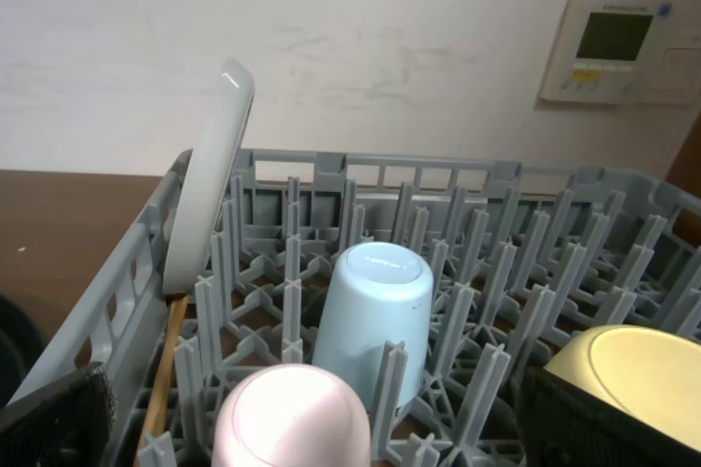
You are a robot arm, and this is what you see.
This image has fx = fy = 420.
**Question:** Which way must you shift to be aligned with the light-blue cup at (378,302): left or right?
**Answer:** Right

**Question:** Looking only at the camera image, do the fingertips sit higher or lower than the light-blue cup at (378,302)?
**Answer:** Lower

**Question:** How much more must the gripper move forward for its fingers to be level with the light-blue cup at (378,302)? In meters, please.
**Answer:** 0.12 m

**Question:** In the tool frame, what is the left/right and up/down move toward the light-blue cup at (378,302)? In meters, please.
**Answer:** 0.03 m right, then 0.06 m down

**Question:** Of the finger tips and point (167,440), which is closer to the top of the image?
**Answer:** The finger tips

